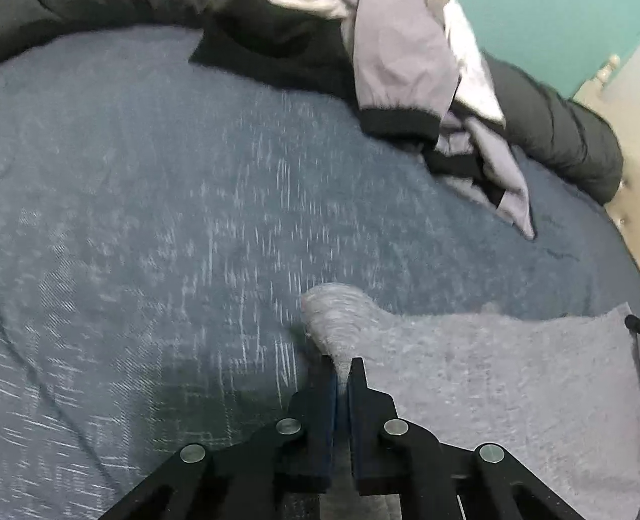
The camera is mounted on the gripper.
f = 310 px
how far is the blue bedspread at (112, 241) from the point at (554, 86) in real life
Roughly is fine. Say it as you would aloud.
=> One hundred thirty-seven centimetres.
Depth of the point at (180, 84) from the viewer? Roughly is fine. Say it as you would aloud.
=> Twenty-seven centimetres.
Now determine: the point at (554, 86) or the grey garment at (490, 382), which is farther from the camera?
=> The point at (554, 86).
Tell me the distance from the viewpoint to the blue bedspread at (112, 241). Roughly is fine. Say it as you would aloud.
=> Fifteen centimetres.
What distance is the point at (486, 58) from the camera at? Roughly is fine. Say it as you would aloud.
=> Fifty-four centimetres.
Give the depth of the point at (255, 442) relative to the camera. Roughly is fine. Say it as you would aloud.
=> Seven centimetres.
